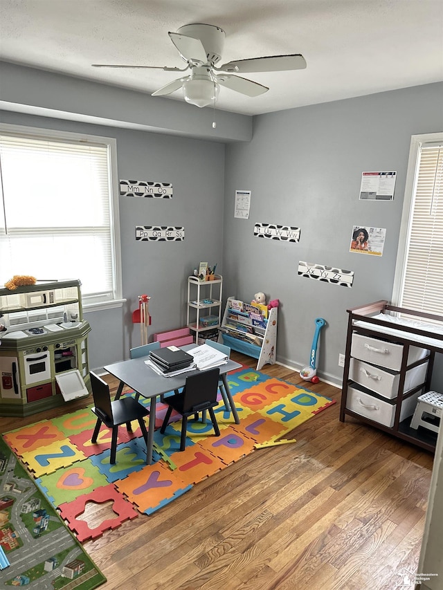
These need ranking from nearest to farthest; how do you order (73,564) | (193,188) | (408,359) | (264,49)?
1. (73,564)
2. (264,49)
3. (408,359)
4. (193,188)

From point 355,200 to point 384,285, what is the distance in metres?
0.82

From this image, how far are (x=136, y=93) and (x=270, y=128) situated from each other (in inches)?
57.4

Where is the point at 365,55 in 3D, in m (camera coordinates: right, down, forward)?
(0.89, -1.47, 2.45)

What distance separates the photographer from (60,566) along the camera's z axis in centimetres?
197

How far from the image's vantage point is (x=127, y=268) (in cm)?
416

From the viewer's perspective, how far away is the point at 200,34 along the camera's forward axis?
6.96 ft

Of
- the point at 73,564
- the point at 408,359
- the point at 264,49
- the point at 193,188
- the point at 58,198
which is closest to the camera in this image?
the point at 73,564

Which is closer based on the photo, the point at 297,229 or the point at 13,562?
the point at 13,562

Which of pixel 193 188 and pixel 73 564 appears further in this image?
pixel 193 188

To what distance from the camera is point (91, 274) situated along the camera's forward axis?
3.95 meters

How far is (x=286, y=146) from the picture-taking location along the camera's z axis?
13.5ft

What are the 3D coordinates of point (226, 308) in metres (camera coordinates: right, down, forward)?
(0.06, 0.17, 4.80)

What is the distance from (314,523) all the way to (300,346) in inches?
84.2

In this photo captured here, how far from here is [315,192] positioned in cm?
392

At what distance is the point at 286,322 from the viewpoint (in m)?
4.38

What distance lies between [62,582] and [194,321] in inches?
126

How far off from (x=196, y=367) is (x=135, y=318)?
59.1 inches

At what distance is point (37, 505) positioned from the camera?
235 cm

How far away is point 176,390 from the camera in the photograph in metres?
2.91

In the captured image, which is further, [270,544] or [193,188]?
[193,188]

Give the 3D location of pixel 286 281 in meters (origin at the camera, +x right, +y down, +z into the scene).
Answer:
(0.71, -0.14, 4.30)

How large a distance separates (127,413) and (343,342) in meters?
2.16
